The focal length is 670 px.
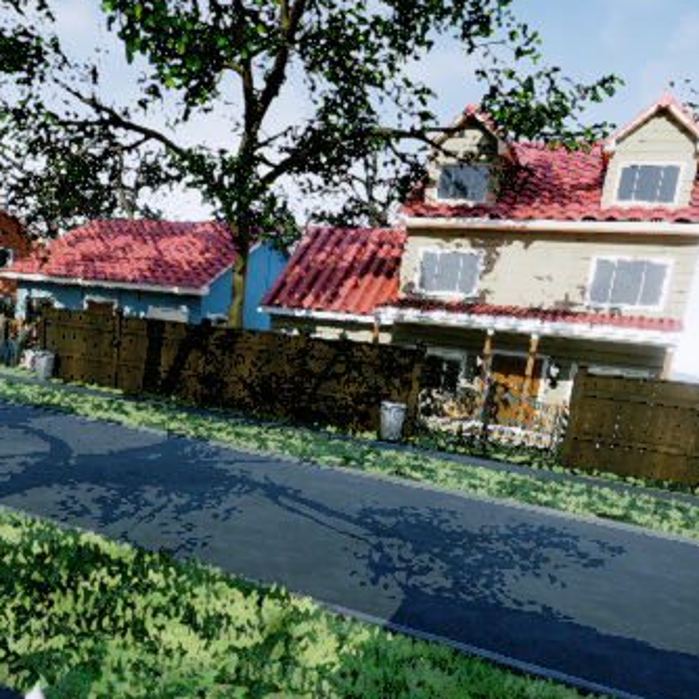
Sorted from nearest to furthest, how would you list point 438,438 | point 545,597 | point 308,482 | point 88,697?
1. point 88,697
2. point 545,597
3. point 308,482
4. point 438,438

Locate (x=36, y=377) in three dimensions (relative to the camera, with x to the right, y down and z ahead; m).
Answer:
(-11.00, 1.01, 22.69)

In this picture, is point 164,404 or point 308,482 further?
point 164,404

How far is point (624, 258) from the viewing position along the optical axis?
20096 millimetres

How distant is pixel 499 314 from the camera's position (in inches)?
768

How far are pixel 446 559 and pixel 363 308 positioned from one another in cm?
1566

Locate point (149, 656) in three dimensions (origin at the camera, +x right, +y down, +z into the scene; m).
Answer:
(-1.42, 2.17, 4.34)

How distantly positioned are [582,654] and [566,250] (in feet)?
53.3

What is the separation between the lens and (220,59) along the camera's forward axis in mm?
22458

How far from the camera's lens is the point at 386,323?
23.0 metres

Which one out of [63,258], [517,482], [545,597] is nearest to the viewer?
[545,597]

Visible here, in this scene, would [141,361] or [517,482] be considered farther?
[141,361]

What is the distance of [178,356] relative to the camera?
68.1ft

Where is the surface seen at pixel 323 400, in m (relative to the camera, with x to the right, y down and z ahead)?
(-0.78, 1.52, 18.90)

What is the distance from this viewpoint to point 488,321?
19.3 meters

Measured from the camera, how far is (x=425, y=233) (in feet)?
72.8

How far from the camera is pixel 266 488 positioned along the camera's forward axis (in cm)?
1072

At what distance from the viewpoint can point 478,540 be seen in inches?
363

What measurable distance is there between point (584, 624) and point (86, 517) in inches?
228

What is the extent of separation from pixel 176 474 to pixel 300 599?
5.43 m

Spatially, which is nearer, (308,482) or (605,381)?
(308,482)

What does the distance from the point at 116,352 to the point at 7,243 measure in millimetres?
26706

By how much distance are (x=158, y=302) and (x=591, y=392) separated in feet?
56.0
